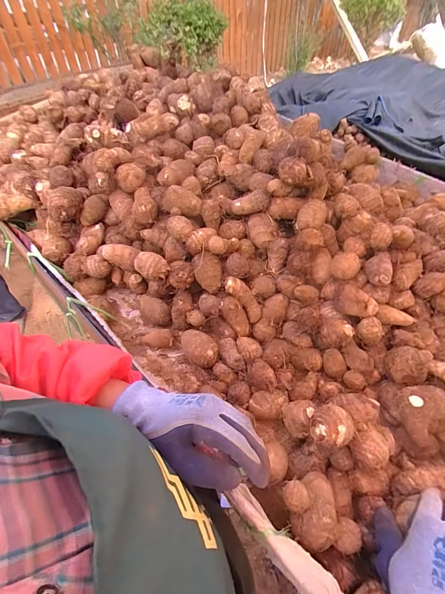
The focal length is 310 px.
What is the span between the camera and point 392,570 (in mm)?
269

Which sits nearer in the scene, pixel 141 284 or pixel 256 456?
pixel 256 456

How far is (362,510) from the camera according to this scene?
1.191 feet

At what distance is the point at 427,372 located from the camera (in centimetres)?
46.6

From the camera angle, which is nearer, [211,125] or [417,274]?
[417,274]

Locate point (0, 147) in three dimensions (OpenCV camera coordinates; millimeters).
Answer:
(-581, -391, 805)

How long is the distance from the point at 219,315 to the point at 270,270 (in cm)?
12.4

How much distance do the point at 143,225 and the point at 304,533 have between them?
52.1cm

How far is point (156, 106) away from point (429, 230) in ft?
2.060

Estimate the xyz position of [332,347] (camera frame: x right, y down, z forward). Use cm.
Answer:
(17.6, 8.0, 49.1)

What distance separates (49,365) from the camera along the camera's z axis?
33.2 centimetres

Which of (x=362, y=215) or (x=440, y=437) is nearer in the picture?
(x=440, y=437)

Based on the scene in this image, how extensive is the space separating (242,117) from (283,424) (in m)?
0.653

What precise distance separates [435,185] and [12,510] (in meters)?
0.931

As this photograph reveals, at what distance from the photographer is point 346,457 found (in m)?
0.389

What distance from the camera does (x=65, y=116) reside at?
2.634 ft

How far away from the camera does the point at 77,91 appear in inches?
34.81

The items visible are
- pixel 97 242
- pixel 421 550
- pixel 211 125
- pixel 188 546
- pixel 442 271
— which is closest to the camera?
pixel 188 546

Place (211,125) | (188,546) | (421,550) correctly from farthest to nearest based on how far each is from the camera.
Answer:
(211,125) → (421,550) → (188,546)

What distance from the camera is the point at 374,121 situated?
185.1cm

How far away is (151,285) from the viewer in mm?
549

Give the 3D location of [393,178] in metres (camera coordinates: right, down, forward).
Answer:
(0.434, -0.300, 0.780)

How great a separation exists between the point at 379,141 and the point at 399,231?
1685 millimetres
